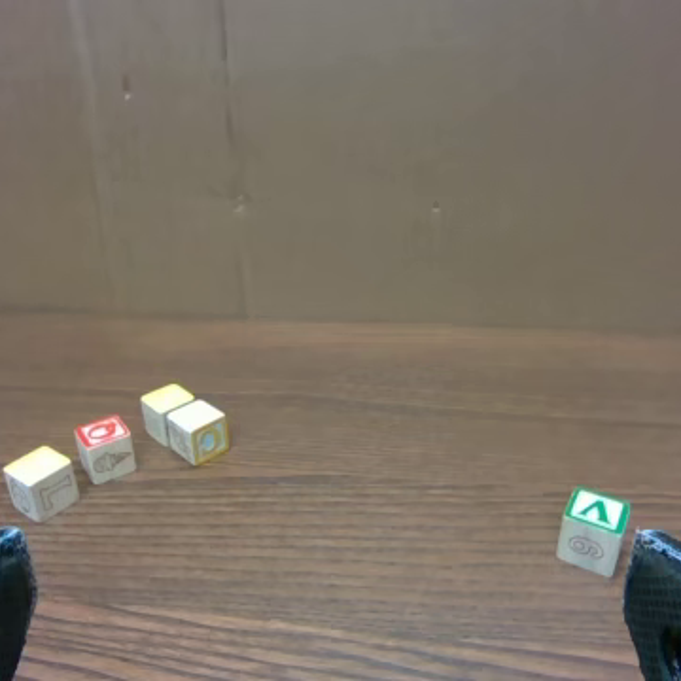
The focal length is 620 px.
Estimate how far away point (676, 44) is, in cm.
50.1
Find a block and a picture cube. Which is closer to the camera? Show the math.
Block: pixel (42, 485), depth ≈ 37.1 cm
Picture cube: pixel (199, 434), depth ≈ 41.7 cm
Depths: 37.1 < 41.7
Closer: block
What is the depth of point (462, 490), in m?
0.395
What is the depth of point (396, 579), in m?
0.330
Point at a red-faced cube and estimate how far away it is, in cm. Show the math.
Position in the image: (101, 437)
Edge pixels: (97, 420), (116, 478)
Size in the image = √((116 - 97)² + (478 - 420)²) = 61 px
True size ≈ 4.1 cm
Distance = focal length × true size / size in the image = 620 × 4.1 / 61 = 41.7 cm
